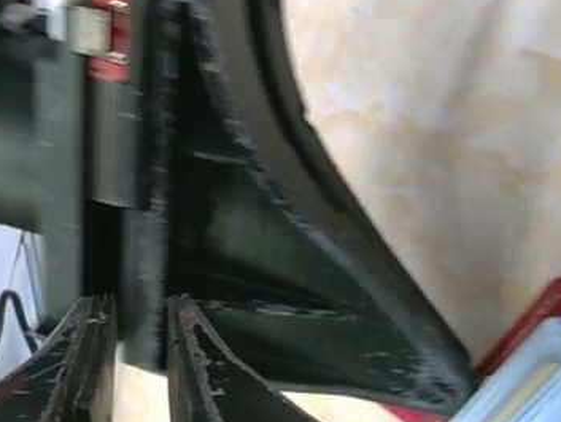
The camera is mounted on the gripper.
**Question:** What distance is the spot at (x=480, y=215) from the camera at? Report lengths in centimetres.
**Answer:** 19.7 centimetres

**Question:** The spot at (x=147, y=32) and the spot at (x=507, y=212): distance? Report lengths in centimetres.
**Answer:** 10.6 centimetres

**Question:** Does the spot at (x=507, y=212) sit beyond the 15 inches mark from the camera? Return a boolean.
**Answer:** False

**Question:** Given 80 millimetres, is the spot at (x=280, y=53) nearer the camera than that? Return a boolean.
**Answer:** False

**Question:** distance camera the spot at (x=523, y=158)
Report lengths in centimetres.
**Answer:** 18.8 centimetres

